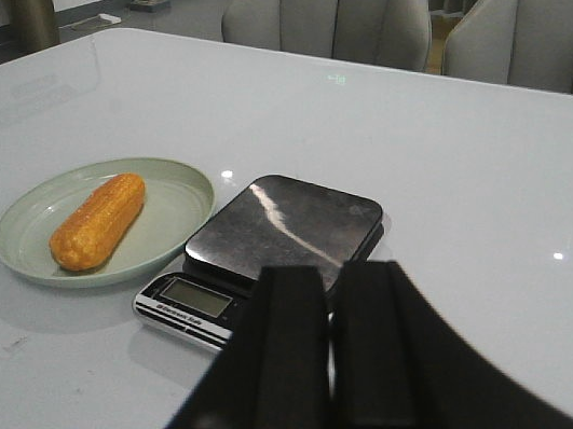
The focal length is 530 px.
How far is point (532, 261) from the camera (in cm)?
48.7
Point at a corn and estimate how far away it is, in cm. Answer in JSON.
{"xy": [86, 239], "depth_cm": 45.2}
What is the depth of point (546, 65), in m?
1.092
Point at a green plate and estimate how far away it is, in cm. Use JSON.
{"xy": [180, 194], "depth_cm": 56.7}
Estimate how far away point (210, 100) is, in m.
0.811
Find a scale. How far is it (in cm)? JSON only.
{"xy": [285, 221], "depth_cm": 47.5}
